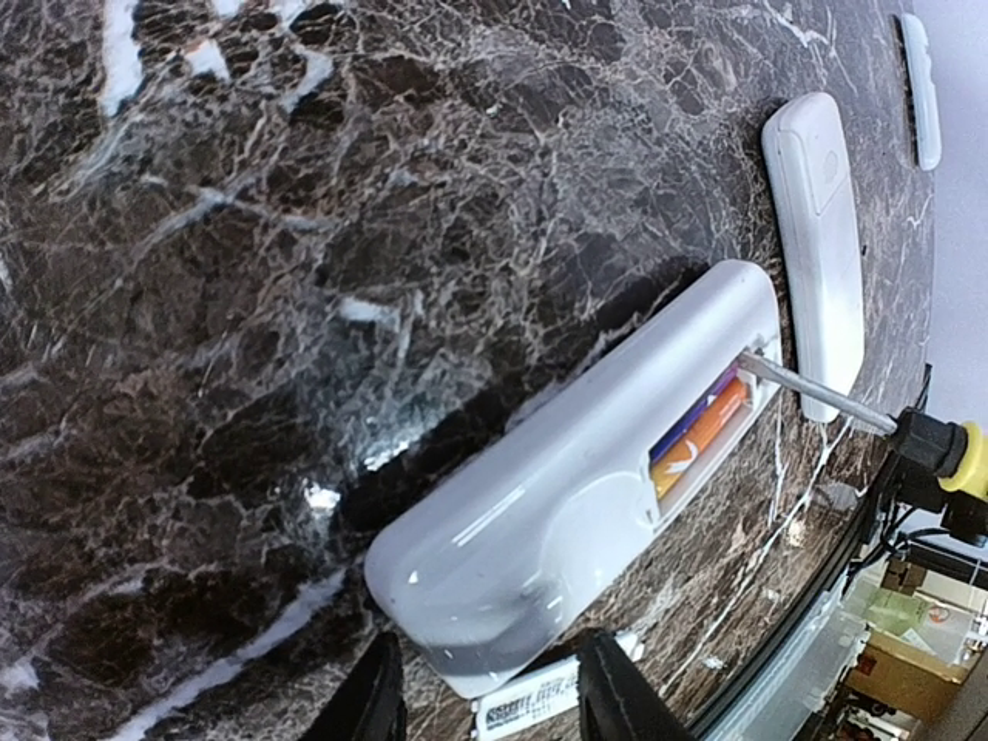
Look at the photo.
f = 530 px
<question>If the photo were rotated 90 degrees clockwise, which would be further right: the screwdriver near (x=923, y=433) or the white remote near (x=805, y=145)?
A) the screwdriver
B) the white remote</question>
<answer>B) the white remote</answer>
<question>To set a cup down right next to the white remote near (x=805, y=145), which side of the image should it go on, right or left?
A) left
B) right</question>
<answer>B) right</answer>
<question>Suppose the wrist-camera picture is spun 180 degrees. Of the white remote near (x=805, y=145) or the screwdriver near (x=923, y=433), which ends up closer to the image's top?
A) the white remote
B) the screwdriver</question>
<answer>B) the screwdriver</answer>
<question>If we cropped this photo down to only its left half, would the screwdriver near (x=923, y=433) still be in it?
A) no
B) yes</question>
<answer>A) no</answer>
